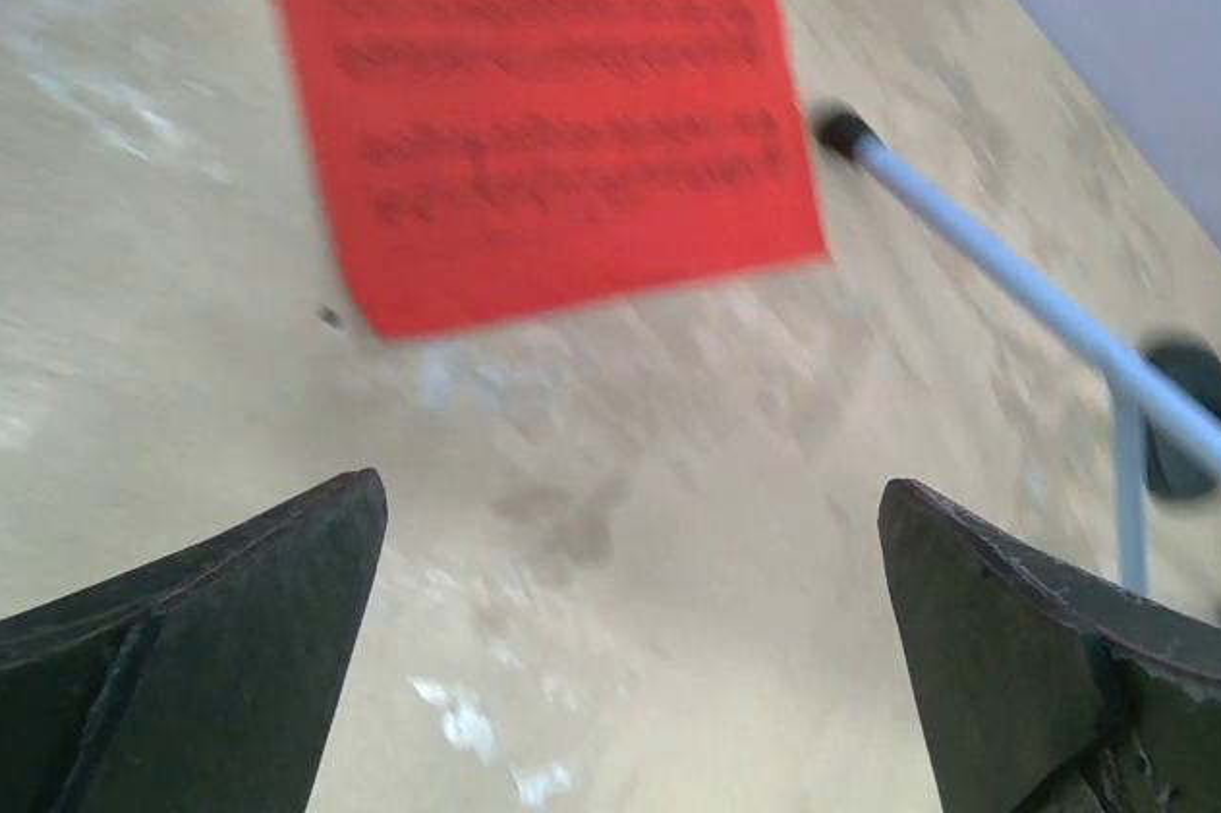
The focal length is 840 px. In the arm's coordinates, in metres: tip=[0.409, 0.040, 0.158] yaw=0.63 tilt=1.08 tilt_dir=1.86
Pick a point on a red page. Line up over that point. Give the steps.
Red page: at (532, 26)
Going straight down, the gripper lands at: (408, 481)
Error right in the image ≈ 0.034 m
Error up in the image ≈ 0.163 m
Image right, in the arm's axes = (cos(yaw), sin(yaw)) = (cos(0.63), sin(0.63)) = (0.808, 0.589)
Image up, in the arm's axes = (-sin(yaw), cos(yaw)) = (-0.589, 0.808)
Move = error right × image right + error up × image up = 0.034 × (0.808, 0.589) + 0.163 × (-0.589, 0.808) = (-0.069, 0.152) m
Goal = tip + move = (0.409, 0.040) + (-0.069, 0.152) = (0.340, 0.192) m
Distance to move = √((-0.069)² + 0.152²) = 0.167 m
Lined up before the move (within 0.02 m)? 0.167 ≥ 0.02, so no
